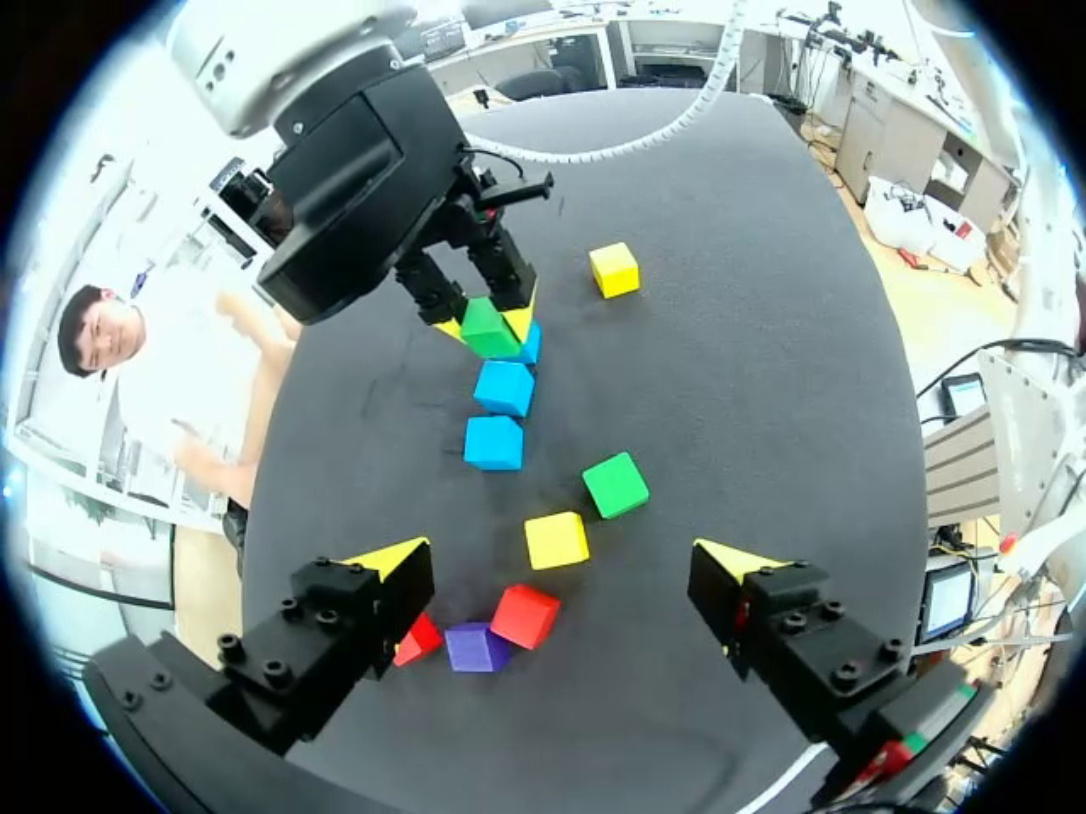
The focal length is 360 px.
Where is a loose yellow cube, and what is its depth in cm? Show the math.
Location: (555, 540)
Endpoints: (551, 514), (562, 568)
Size in the image = sqrt((562 - 551)^2 + (568 - 514)^2) = 55 px
Physical size: about 3.2 cm
Distance = focal length * physical size / size in the image = 360 * 3.2 / 55 = 20.9 cm
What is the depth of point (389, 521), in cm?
25.6
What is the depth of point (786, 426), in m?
0.214
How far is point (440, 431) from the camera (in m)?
0.274
